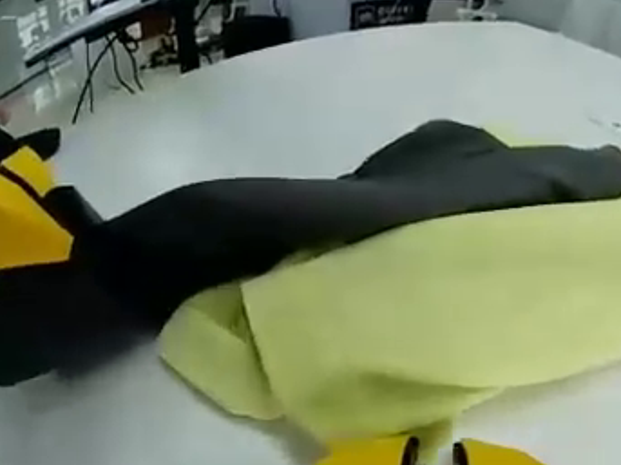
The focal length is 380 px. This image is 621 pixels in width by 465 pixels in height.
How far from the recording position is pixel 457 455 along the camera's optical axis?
0.08 meters

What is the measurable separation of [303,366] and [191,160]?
8.52 inches

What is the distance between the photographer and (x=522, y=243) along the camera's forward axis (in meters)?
0.14

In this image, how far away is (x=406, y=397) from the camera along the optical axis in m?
0.11

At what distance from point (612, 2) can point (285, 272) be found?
2640 mm

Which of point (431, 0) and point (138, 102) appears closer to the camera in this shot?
point (138, 102)

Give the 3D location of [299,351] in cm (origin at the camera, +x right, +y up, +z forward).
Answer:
(-0.4, -3.7, 11.6)

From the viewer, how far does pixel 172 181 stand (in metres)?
0.26

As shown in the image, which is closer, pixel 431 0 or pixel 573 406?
pixel 573 406

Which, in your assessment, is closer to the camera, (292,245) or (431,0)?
(292,245)

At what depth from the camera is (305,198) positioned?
6.01 inches

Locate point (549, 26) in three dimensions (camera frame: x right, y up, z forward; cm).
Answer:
(120.6, 119.6, 158.5)

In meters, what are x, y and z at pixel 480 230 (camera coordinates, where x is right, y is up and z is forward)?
(0.068, 0.001, 0.142)

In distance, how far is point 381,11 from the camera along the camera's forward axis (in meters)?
1.91

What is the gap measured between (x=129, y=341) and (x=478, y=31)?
0.79 meters

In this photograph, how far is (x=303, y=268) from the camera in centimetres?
14.0

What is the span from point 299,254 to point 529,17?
90.89 inches

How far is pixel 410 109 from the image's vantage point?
1.043 feet

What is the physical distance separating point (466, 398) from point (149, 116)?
0.40 meters

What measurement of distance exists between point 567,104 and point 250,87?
0.35 metres

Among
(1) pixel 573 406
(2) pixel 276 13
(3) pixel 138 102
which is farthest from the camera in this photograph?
(2) pixel 276 13

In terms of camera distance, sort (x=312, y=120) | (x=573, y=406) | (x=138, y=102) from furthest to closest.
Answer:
(x=138, y=102) → (x=312, y=120) → (x=573, y=406)

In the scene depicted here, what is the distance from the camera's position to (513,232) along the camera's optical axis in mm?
140
